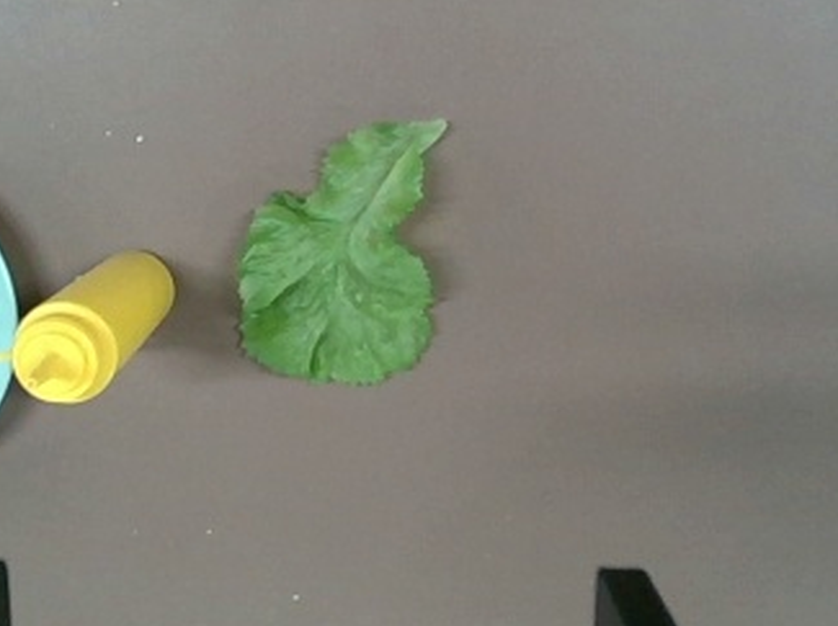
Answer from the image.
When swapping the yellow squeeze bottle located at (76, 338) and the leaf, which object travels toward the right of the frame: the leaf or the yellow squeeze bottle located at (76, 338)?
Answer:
the yellow squeeze bottle
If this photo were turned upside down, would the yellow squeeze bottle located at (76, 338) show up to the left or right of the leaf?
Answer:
right
